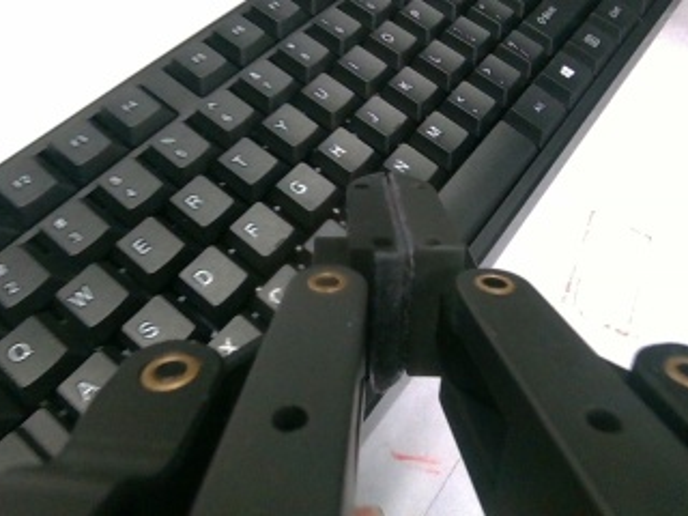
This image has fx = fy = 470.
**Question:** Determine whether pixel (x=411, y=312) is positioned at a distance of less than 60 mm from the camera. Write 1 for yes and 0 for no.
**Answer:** 0

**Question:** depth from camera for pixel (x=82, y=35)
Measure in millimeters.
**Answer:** 187 mm

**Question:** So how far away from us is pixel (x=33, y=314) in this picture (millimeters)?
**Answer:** 120 mm

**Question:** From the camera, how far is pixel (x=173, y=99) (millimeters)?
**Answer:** 153 mm

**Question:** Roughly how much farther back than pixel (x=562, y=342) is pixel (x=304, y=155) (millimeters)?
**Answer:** 84 mm

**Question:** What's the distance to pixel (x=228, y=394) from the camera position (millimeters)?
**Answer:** 67 mm

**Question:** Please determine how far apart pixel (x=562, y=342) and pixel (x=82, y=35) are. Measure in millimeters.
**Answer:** 208 mm

